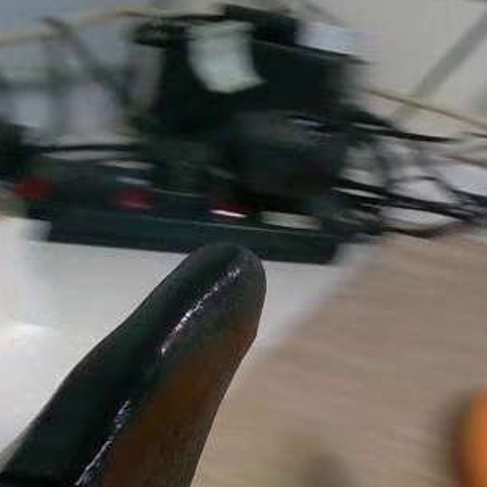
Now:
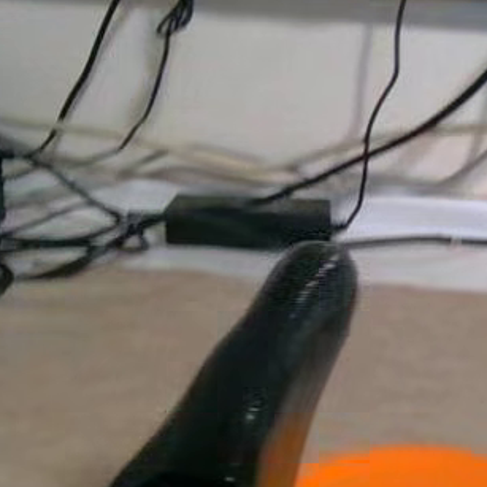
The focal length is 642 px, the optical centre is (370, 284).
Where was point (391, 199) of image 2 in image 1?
out of view
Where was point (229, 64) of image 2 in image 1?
out of view
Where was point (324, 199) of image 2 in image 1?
out of view
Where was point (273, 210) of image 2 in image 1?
out of view
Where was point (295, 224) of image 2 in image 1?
out of view
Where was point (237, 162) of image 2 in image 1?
out of view
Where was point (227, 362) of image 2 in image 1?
on the gripper
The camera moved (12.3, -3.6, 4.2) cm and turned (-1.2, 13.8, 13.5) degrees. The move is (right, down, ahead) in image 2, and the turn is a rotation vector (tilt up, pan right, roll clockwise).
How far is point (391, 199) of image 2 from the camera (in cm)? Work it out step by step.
Match in image 1: out of view, so can't triangulate
Depth by eye ~ 56.6 cm
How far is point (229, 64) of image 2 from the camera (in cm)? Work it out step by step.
Match in image 1: out of view, so can't triangulate
Depth by eye ~ 52.3 cm
